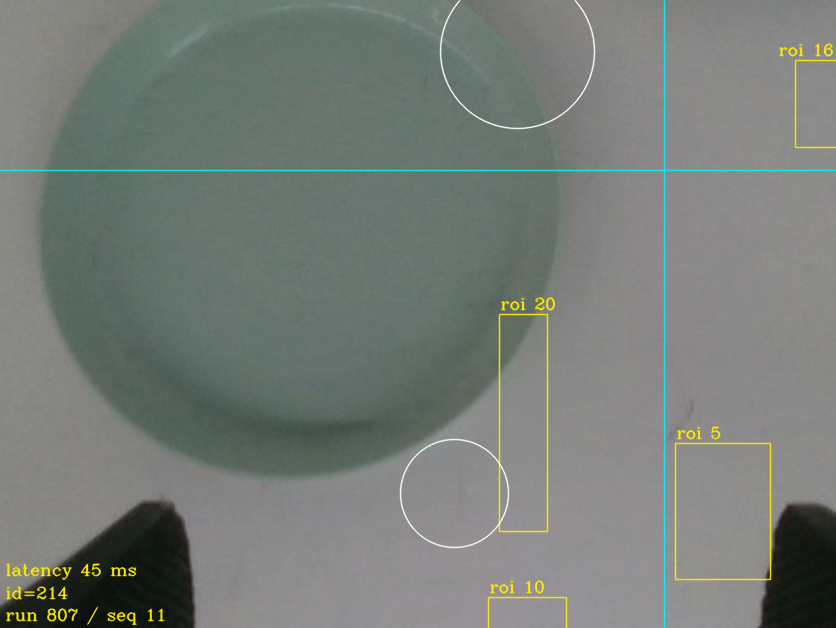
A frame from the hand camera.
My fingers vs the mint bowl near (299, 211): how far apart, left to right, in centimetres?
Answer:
left by 5.3
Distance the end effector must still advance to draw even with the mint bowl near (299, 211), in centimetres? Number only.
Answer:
24.3
